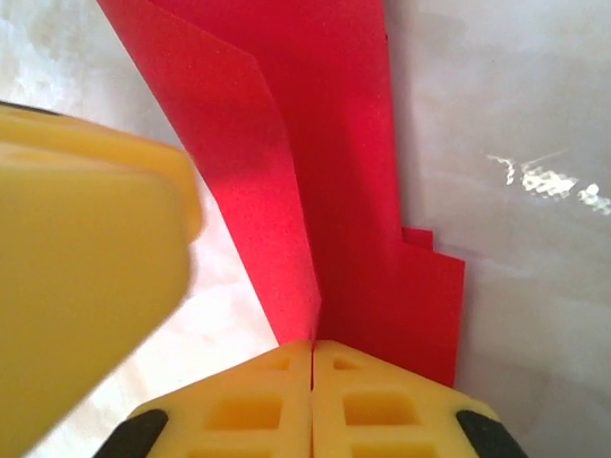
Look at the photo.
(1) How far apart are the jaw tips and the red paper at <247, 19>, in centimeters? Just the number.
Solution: 7.6
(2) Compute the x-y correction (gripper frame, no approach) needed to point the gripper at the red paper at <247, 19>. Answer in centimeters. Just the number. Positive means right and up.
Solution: (-1.5, 6.4)
